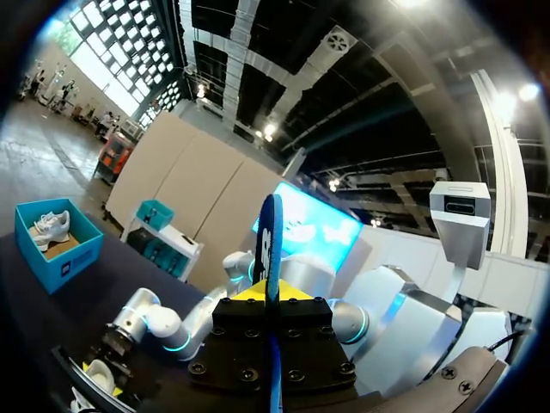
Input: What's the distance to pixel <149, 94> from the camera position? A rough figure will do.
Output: 5.0m
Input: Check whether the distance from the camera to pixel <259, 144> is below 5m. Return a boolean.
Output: false
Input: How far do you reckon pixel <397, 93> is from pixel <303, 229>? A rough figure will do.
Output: 4.0m
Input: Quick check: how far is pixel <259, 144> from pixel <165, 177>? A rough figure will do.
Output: 6.0m
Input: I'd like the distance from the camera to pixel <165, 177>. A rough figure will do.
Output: 2.0m
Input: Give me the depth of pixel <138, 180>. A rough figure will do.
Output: 2.0m
